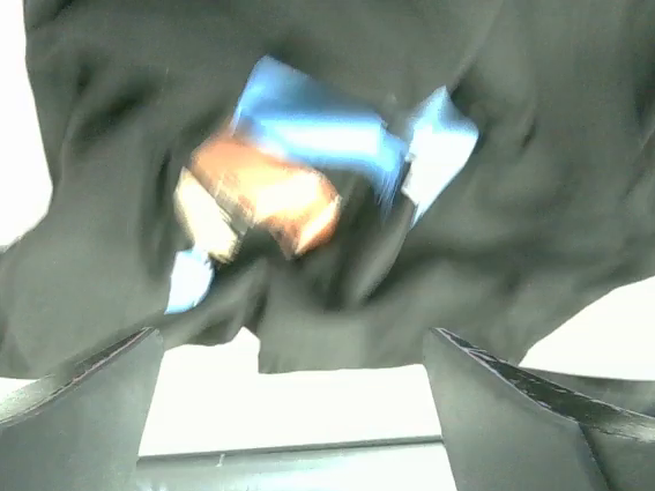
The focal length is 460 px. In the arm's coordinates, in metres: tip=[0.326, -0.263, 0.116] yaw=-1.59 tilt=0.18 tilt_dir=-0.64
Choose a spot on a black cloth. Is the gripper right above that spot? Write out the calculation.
Black cloth: at (549, 222)
Spot straight below the gripper: (273, 185)
Offset right in the picture ≈ 0.153 m
Offset up in the picture ≈ -0.030 m
Picture right, in the arm's axes = (cos(yaw), sin(yaw)) = (cos(-1.59), sin(-1.59)) = (-0.019, -1.000)
Picture up, in the arm's axes = (-sin(yaw), cos(yaw)) = (1.000, -0.019)
Move = offset right × picture right + offset up × picture up = 0.153 × (-0.019, -1.000) + (-0.030) × (1.000, -0.019) = (-0.033, -0.152) m
New position = tip + move = (0.326, -0.263) + (-0.033, -0.152) = (0.293, -0.415) m
Distance to move = √((-0.033)² + (-0.152)²) = 0.156 m
Lined up (within 0.02 m)? 0.156 ≥ 0.02, so no
